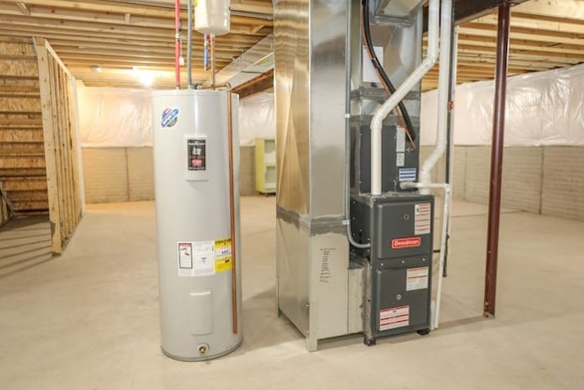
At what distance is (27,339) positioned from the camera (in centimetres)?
257

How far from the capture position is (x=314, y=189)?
2.30 metres

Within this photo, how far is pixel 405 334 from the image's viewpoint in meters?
2.58

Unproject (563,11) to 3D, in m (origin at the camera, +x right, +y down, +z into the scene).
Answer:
(2.40, -1.62, 3.69)

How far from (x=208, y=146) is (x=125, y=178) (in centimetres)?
724

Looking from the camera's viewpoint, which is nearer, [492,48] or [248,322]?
[248,322]

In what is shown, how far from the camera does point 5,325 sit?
2.77 metres

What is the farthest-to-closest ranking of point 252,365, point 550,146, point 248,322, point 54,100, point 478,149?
1. point 478,149
2. point 550,146
3. point 54,100
4. point 248,322
5. point 252,365

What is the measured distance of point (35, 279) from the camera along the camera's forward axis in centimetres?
371

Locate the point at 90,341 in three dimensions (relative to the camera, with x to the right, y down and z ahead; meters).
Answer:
(-1.20, 0.87, 2.54)

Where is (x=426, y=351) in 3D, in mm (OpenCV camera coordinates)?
(757, 883, 2371)

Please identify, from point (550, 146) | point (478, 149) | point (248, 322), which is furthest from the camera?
point (478, 149)

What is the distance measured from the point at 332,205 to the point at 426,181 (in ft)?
2.05

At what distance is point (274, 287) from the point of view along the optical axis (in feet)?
11.5

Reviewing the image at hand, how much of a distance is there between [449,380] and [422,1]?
199 centimetres

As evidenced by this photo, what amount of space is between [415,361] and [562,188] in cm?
540

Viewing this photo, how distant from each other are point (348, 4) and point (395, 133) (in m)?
0.77

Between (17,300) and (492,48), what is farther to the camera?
(492,48)

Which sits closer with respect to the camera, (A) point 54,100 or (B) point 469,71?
(A) point 54,100

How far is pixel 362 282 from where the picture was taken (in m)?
2.44

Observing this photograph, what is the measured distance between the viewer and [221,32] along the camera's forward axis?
7.50 ft

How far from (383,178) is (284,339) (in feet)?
3.74

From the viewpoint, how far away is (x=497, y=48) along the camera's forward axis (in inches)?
106
